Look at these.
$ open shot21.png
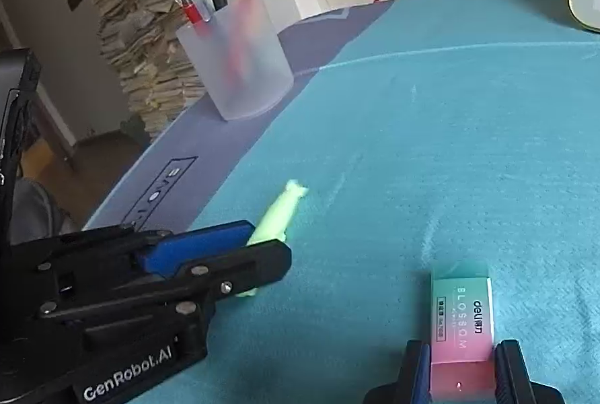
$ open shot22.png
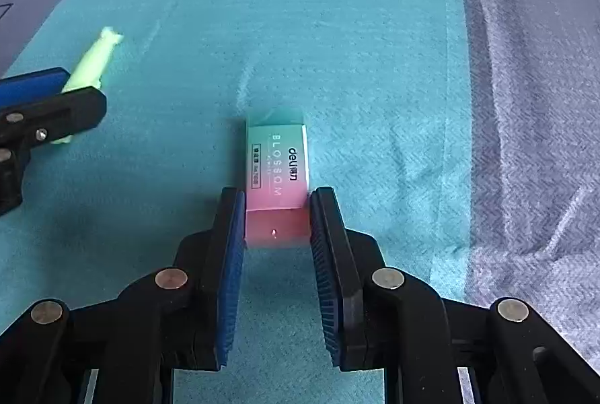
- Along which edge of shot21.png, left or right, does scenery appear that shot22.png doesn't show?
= left
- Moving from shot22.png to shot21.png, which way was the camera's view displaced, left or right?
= left
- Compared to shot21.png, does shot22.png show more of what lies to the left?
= no
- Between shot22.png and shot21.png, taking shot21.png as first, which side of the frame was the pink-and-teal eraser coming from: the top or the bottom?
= the bottom
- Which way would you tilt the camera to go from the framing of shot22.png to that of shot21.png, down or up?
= up
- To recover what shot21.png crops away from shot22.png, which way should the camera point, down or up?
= down
